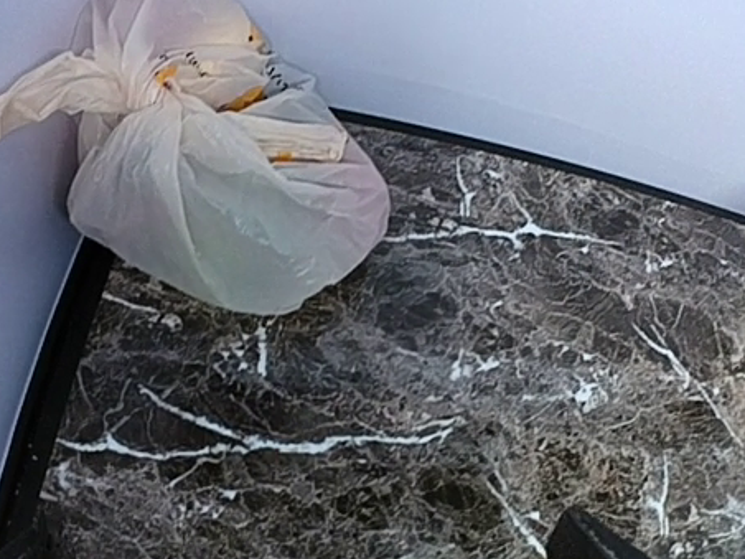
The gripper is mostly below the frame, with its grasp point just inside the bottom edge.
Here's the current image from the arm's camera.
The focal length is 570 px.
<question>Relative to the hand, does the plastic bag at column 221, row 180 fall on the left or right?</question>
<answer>left</answer>
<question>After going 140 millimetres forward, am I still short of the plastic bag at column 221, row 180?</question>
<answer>yes</answer>
